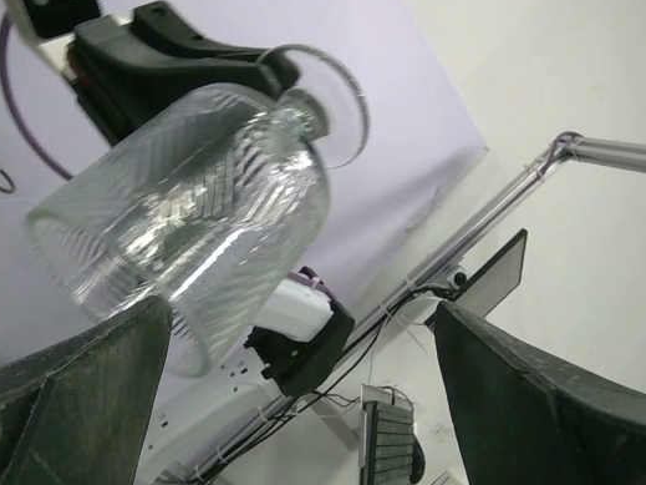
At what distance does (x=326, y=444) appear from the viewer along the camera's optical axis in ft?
3.663

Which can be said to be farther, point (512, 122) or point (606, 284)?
point (606, 284)

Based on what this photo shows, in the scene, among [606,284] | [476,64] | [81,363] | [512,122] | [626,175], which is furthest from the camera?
[606,284]

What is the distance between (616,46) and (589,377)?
1.177 metres

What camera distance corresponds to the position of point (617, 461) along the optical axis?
0.065 metres

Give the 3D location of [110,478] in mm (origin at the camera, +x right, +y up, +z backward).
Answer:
(-49, -55, -110)

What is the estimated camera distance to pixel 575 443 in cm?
7.6

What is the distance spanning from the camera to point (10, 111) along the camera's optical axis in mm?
657

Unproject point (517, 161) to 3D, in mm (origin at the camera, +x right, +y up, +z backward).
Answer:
(406, 169, -1035)

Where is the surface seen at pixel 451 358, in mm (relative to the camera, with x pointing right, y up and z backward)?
(35, -31, -133)

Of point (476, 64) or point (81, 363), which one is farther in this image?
point (476, 64)

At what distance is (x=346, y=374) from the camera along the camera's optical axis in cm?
103.9

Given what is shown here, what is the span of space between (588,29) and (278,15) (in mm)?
653

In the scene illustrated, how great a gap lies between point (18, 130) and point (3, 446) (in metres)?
0.733

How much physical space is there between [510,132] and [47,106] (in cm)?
84.0

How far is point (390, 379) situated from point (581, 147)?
0.611 m

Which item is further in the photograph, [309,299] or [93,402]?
[309,299]

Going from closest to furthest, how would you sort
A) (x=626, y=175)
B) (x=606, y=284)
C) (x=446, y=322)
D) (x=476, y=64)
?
(x=446, y=322)
(x=476, y=64)
(x=626, y=175)
(x=606, y=284)

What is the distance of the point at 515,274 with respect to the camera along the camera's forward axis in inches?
35.66

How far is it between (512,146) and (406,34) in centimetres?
34.1

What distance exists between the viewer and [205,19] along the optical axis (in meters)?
0.718

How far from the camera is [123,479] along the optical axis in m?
0.119

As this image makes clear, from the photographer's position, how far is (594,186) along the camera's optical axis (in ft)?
3.761
